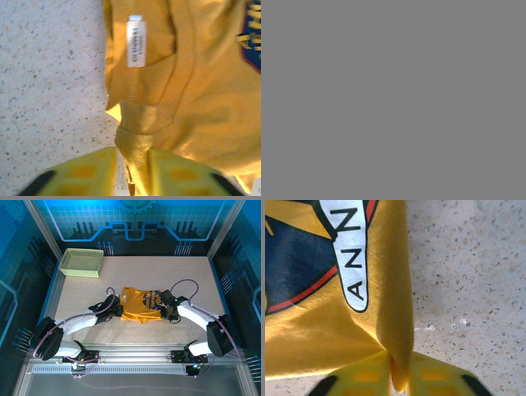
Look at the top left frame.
Along the gripper's pointing direction, would the white label at (136, 42) lie beyond a 100mm advance?
Nope
Give the horizontal offset in the image from the fingertips to the white label at (136, 42).
Right by 2mm
